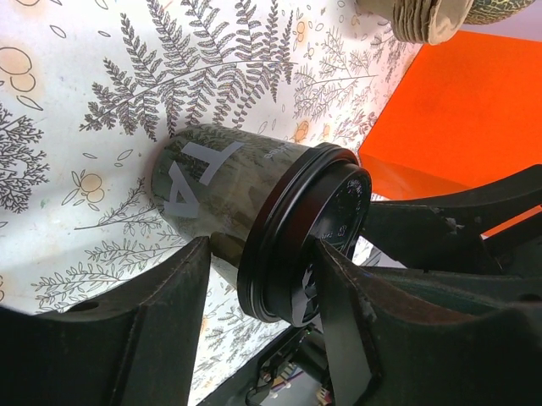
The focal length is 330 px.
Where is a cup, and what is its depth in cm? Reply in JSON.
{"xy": [264, 194], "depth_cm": 13.6}
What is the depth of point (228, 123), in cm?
22.0
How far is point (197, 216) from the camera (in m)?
0.158
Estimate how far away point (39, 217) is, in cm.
15.1
